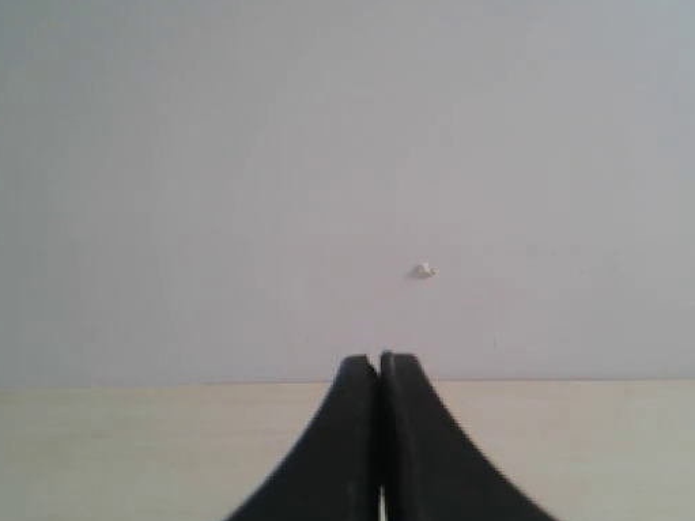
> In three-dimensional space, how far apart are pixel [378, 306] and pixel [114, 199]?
11.5 inches
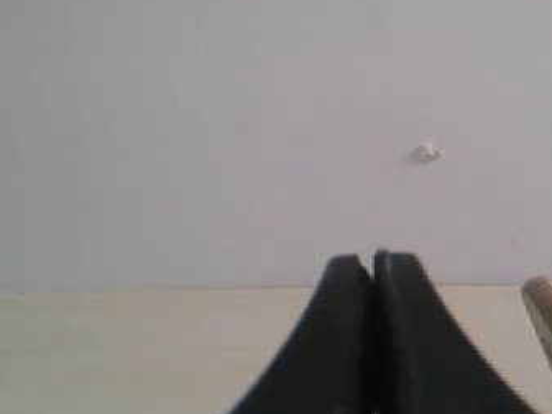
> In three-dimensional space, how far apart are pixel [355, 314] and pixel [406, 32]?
23.5 inches
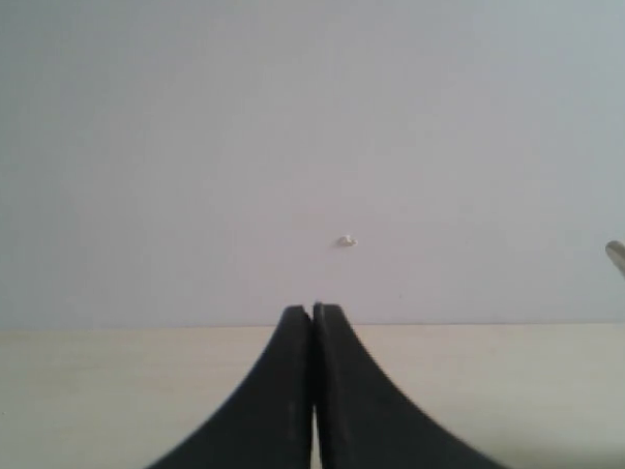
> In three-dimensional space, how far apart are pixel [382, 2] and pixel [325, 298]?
16.0 inches
